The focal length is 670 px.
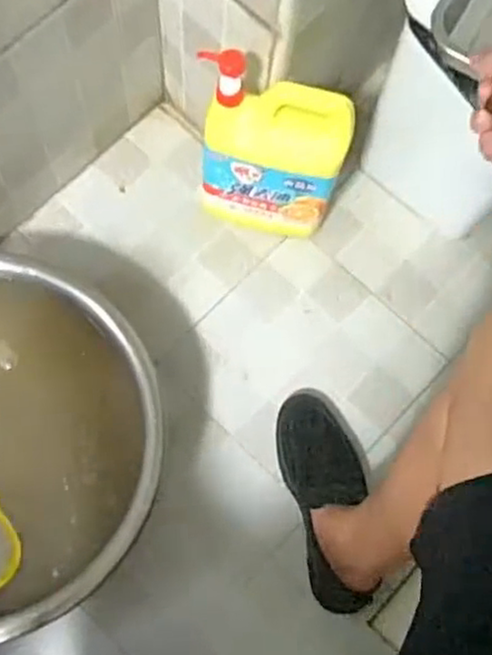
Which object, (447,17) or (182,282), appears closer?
(447,17)

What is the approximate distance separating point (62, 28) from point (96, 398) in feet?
1.44

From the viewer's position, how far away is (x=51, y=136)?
0.94 metres

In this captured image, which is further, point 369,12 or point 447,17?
point 369,12

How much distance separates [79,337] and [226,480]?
30.7cm

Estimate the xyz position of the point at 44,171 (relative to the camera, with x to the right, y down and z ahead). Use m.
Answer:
(-0.294, -0.225, 0.984)

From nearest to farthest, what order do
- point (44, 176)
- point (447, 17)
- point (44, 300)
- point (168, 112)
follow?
point (447, 17)
point (44, 300)
point (44, 176)
point (168, 112)

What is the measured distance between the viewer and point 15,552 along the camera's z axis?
2.426ft

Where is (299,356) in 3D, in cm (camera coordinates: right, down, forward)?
(7.7, 4.6, 98.5)

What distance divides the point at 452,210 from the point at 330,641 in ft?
2.09

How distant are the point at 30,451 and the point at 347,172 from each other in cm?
63.7

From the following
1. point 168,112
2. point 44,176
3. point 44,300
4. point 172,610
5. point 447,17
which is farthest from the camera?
point 168,112

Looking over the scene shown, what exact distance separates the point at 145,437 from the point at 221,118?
1.315 ft

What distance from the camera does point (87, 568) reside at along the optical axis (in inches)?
29.55

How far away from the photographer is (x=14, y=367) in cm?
80.0

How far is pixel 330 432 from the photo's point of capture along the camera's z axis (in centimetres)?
89.7

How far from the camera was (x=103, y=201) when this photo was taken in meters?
1.04

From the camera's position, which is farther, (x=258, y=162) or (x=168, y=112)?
(x=168, y=112)

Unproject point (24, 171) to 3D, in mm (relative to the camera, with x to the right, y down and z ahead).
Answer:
(-311, -215, 943)

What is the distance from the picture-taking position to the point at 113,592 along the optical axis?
2.872 ft

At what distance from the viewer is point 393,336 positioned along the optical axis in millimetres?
986

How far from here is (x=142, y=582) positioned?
89.3cm

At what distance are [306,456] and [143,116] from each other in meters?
0.60
